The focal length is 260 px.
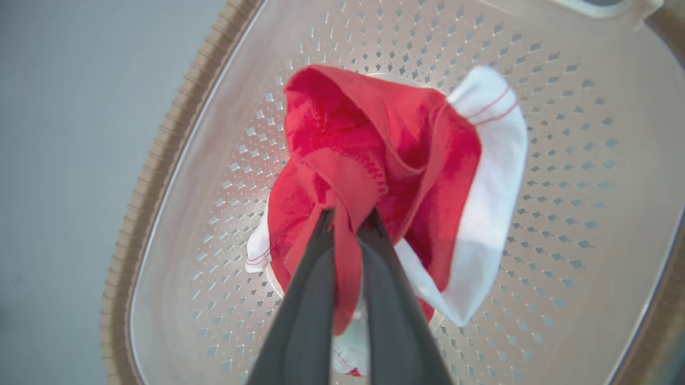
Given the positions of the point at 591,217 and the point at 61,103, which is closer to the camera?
the point at 591,217

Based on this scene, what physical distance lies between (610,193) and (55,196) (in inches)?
21.79

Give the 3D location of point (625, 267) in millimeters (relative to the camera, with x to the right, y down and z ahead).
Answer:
(154, 45, 135)

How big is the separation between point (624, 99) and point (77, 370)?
1.997ft

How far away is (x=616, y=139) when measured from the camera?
15.4 cm

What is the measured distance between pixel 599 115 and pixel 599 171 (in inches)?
1.41

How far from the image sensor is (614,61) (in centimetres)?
13.8

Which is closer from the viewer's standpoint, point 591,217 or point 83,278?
point 591,217

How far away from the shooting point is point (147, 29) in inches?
11.98

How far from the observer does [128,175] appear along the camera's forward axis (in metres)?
0.305

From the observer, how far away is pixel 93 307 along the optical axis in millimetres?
310

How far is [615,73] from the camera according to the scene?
5.58 inches

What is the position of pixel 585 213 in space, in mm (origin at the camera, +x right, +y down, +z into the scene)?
(153, 18, 161)

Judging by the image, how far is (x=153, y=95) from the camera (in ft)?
0.993

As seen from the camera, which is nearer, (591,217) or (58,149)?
(591,217)

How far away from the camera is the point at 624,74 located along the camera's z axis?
0.138 meters

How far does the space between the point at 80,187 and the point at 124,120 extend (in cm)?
10.3

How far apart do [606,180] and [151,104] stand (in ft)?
1.400

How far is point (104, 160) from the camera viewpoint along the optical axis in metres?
0.308

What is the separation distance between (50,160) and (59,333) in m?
0.226

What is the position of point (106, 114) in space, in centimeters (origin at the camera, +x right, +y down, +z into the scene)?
(-28.9, -8.7, 30.9)
